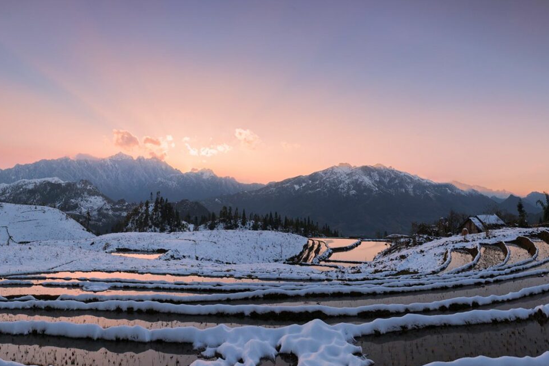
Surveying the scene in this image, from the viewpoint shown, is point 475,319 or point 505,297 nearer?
point 475,319

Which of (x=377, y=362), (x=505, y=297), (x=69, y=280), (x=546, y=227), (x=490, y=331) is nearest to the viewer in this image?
(x=377, y=362)

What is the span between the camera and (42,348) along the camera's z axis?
45.1 feet

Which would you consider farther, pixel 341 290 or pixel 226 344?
pixel 341 290

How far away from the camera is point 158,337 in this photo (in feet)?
46.4

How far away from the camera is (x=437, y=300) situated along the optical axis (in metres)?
19.6

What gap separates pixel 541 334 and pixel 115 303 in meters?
24.3

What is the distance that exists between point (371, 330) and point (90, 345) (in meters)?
13.9

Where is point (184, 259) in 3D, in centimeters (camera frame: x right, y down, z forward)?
(-1594, 1363, 5037)

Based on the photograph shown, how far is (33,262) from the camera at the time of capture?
38732 millimetres

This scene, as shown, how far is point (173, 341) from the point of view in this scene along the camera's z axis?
13.9m

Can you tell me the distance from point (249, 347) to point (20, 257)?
44.0 meters

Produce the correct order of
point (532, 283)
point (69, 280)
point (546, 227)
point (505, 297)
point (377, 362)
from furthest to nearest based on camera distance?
point (546, 227) → point (69, 280) → point (532, 283) → point (505, 297) → point (377, 362)

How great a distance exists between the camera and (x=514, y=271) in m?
27.9

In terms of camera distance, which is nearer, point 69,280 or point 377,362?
point 377,362

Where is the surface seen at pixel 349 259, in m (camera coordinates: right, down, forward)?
(14.99, 15.42, 56.99)

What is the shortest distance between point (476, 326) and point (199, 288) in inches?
768

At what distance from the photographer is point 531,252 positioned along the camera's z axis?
128ft

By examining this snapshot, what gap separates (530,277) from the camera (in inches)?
1006

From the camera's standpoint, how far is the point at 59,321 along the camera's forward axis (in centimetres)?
1718

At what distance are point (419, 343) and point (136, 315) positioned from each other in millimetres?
16188

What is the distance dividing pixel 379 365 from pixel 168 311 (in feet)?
42.8

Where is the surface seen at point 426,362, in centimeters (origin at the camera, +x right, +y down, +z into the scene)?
(632, 749, 1188)
